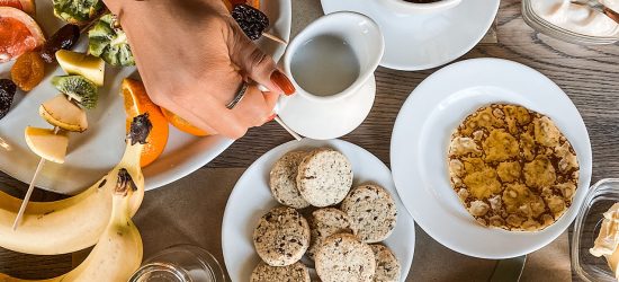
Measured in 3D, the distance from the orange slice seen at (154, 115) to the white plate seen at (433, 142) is 11.2 inches.
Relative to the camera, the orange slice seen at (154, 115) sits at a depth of 37.4 inches.
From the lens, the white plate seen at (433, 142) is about 40.2 inches away.
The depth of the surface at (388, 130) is 40.6 inches.
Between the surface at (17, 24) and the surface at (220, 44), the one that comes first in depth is the surface at (220, 44).
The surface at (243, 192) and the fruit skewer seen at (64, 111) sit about 7.6 inches from each other.
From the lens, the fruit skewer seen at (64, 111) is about 38.4 inches away.
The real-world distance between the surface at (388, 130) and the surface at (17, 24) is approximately 15.2 inches.
